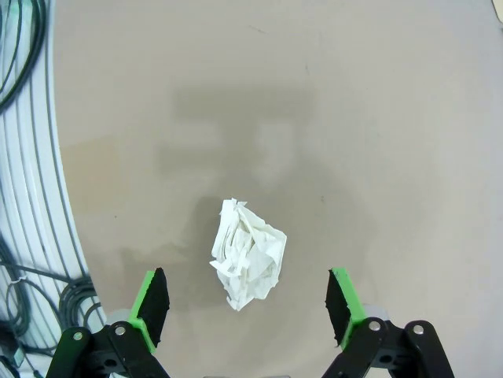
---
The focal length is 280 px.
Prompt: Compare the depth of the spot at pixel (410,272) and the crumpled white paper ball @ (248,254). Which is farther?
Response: The spot at pixel (410,272)

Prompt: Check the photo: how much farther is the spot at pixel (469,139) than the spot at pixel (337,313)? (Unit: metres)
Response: 0.046 metres

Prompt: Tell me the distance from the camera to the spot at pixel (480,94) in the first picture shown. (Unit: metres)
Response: 0.150 metres

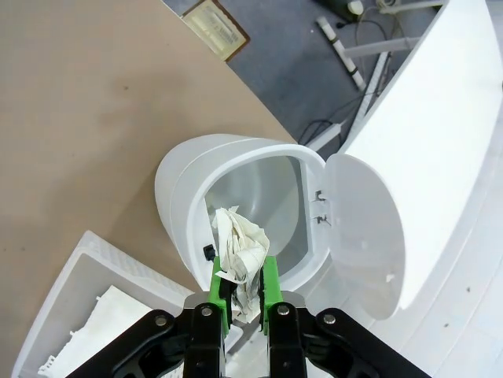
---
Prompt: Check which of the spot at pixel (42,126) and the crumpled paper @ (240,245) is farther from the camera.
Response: The spot at pixel (42,126)

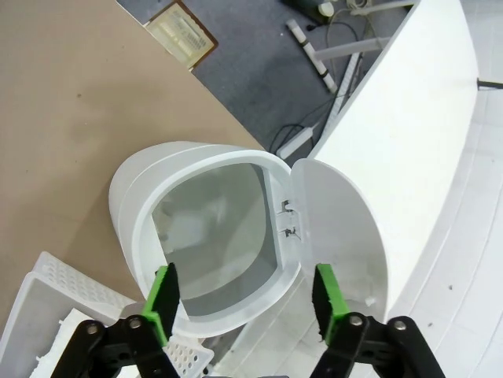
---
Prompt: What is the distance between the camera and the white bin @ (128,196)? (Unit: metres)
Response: 0.177 metres

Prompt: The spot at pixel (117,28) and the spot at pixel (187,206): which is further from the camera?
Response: The spot at pixel (187,206)

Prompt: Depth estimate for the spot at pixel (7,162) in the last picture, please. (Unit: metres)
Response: 0.194 metres

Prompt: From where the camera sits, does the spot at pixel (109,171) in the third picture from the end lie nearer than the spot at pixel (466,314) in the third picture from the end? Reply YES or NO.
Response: YES

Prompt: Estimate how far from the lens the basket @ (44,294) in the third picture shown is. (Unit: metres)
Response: 0.235 metres

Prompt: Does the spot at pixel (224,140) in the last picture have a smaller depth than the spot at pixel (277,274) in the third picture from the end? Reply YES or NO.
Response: NO

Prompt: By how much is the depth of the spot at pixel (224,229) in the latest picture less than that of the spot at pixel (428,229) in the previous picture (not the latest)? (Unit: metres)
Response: 0.326 metres

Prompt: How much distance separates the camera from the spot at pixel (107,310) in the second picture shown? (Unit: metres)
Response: 0.298 metres

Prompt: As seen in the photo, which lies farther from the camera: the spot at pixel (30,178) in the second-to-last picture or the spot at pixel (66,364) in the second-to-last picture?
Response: The spot at pixel (66,364) in the second-to-last picture

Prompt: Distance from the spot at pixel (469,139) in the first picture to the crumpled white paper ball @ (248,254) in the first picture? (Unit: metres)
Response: 0.171 metres

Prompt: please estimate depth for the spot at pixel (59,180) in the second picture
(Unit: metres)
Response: 0.246 metres

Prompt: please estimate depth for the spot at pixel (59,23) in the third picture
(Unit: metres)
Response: 0.190 metres

